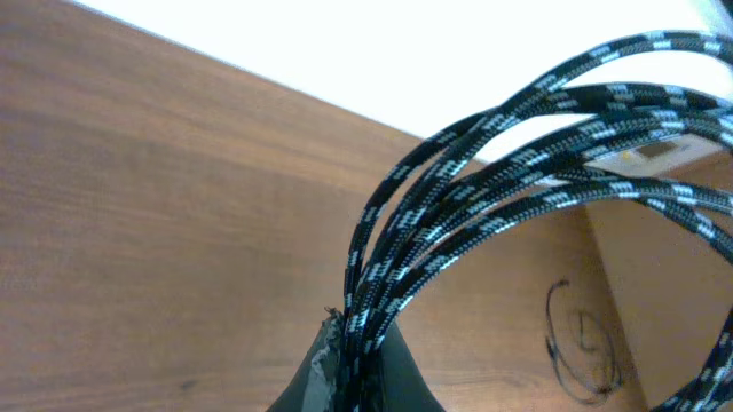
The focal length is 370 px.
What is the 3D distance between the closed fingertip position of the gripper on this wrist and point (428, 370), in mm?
454

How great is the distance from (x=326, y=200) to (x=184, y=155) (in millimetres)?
183

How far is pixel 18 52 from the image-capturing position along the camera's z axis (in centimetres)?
36.3

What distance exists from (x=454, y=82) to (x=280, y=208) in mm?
312

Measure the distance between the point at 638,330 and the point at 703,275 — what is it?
17.7 centimetres

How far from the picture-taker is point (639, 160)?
77.7cm

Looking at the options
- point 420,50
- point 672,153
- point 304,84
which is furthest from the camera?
point 672,153

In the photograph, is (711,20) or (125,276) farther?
(711,20)

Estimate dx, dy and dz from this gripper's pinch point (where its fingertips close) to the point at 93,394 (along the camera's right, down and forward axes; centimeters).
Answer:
(-22.4, 12.0, 20.7)

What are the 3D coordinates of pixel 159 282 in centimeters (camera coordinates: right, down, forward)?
(-20.1, 7.3, 35.8)

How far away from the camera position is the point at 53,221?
0.328 m

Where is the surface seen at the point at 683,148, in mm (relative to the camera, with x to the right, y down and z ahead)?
(636, -118, 741)

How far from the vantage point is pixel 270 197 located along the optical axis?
0.461 meters

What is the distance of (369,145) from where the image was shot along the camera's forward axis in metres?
0.595

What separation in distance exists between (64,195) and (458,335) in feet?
1.671

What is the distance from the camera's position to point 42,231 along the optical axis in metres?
0.321

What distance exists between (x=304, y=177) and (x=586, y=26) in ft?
1.351

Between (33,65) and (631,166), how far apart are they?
1.001 metres

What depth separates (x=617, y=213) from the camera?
0.912 meters

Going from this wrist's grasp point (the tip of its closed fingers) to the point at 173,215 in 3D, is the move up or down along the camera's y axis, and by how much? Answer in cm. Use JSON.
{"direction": "up", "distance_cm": 2.4}

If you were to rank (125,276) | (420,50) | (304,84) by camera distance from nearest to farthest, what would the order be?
(125,276) → (420,50) → (304,84)

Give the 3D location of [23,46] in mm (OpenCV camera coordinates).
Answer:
(-341, -159, 367)

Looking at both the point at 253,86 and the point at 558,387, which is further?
the point at 558,387

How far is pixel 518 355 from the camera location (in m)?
0.613

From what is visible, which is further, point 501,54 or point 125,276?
point 501,54

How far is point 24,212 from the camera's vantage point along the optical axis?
320 millimetres

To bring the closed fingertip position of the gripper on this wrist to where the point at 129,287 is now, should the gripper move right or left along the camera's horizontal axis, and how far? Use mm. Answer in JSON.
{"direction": "left", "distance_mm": 220}
